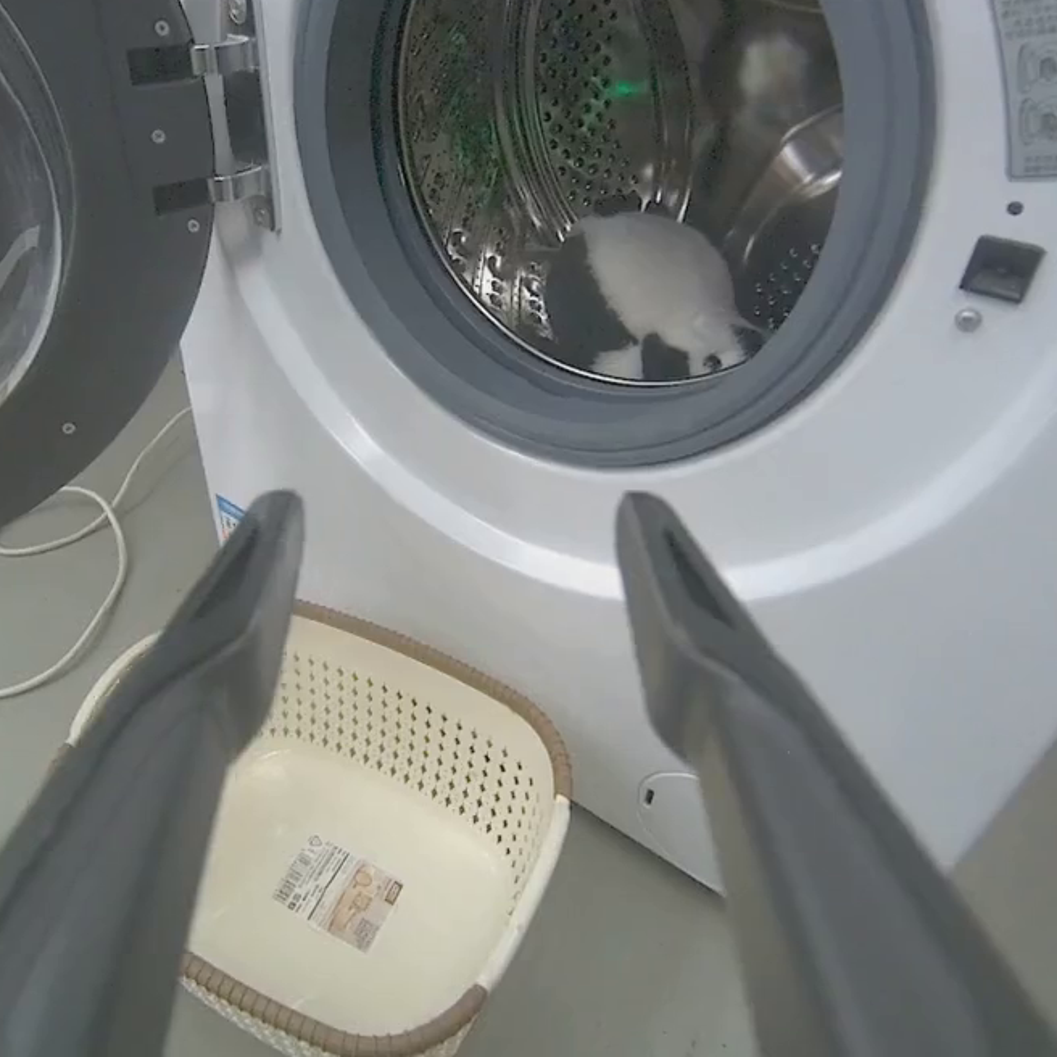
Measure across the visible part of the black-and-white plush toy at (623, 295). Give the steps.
True size ≈ 14.8 cm
Edges: (543, 295), (732, 295)
Size in pixels = 732 − 543 = 189 px
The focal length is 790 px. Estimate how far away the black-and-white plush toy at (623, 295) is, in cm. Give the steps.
Depth = focal length × true size ÷ size in pixels = 790 × 14.8 ÷ 189 = 61.9 cm
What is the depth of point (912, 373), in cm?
32.7
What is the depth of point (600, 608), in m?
0.48
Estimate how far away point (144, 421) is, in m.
1.09
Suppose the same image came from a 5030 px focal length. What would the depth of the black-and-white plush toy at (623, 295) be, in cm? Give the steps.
Depth = focal length × true size ÷ size in pixels = 5030 × 14.8 ÷ 189 = 393.9 cm
